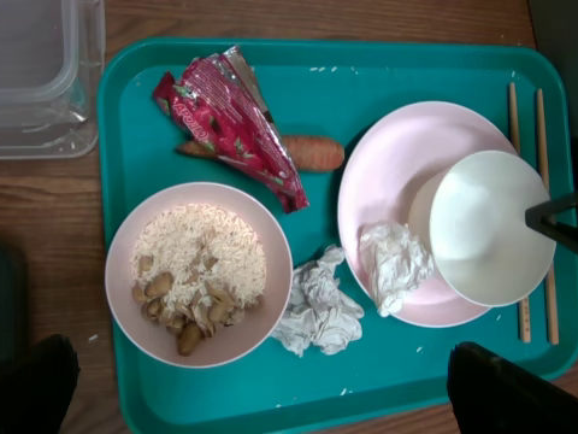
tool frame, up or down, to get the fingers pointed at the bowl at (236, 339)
down

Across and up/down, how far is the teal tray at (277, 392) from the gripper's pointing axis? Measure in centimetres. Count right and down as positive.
1.1, 18.7

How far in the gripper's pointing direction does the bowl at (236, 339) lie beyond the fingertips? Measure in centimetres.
13.5

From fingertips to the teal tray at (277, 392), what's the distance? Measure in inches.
9.4

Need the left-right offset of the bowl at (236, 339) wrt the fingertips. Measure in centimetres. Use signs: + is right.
-1.8

